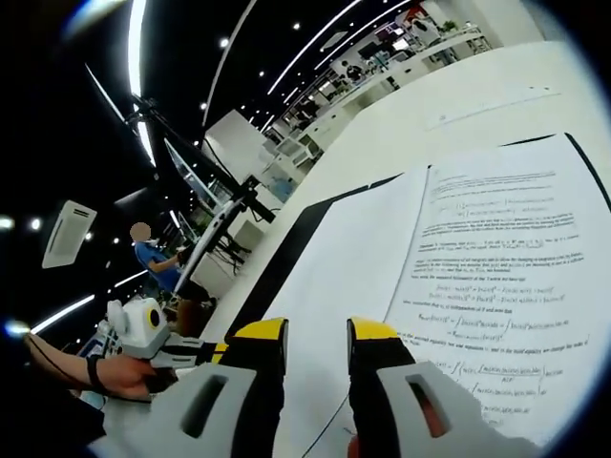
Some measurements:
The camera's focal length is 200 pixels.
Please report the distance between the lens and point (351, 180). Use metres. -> about 0.360 metres
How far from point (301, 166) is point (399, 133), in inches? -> about 123.1 inches
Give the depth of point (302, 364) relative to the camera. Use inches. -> about 5.9 inches
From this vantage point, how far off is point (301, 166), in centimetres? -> about 330.5 centimetres
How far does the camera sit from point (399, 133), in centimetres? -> about 34.7 centimetres
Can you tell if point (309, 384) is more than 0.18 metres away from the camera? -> no
